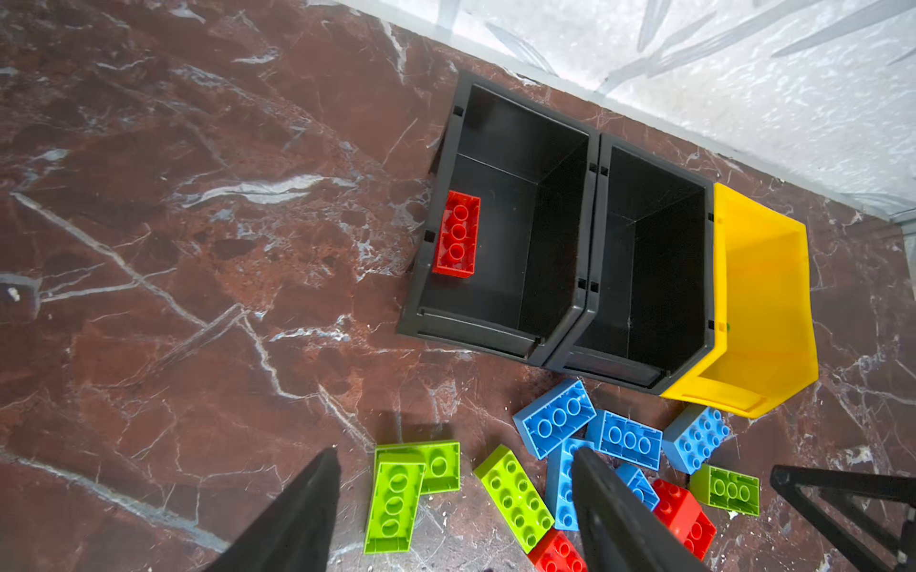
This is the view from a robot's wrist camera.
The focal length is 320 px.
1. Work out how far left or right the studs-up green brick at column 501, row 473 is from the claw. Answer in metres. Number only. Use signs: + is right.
0.035
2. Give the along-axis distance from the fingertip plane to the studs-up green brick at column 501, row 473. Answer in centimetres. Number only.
9.7
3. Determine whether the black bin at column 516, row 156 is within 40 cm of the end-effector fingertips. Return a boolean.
True
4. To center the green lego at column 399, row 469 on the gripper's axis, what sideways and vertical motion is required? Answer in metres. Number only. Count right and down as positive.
-0.039, 0.119
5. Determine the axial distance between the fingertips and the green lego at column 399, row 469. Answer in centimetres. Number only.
8.1
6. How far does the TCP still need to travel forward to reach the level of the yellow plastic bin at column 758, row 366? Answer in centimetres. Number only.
19.3
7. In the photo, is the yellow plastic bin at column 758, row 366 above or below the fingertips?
Above
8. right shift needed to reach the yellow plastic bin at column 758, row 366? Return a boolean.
True
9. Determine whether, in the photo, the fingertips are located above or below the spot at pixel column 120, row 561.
Above
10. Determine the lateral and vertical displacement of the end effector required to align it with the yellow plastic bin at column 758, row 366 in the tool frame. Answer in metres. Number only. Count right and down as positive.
0.308, 0.129
